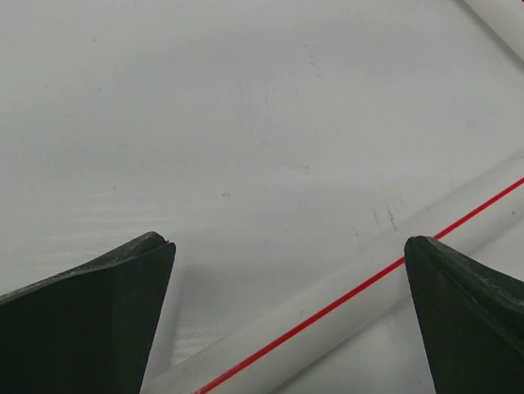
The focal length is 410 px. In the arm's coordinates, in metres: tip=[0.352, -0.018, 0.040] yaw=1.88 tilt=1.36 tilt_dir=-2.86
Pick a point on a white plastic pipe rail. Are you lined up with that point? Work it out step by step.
White plastic pipe rail: pixel (212, 386)
Where the gripper would land if it went straight down: (276, 274)
Gap right in the picture ~ -0.023 m
Gap up in the picture ~ -0.047 m
Picture right, in the arm's axes = (cos(yaw), sin(yaw)) = (cos(1.88), sin(1.88)) = (-0.304, 0.953)
Picture up, in the arm's axes = (-sin(yaw), cos(yaw)) = (-0.953, -0.304)
Move = gap right * picture right + gap up * picture up = -0.023 * (-0.304, 0.953) + (-0.047) * (-0.953, -0.304) = (0.052, -0.008) m
Target = tip + move = (0.352, -0.018) + (0.052, -0.008) = (0.404, -0.026) m
Length of the move = sqrt(0.052**2 + (-0.008)**2) = 0.053 m
Lined up (within 0.02 m)? 0.053 >= 0.02, so no
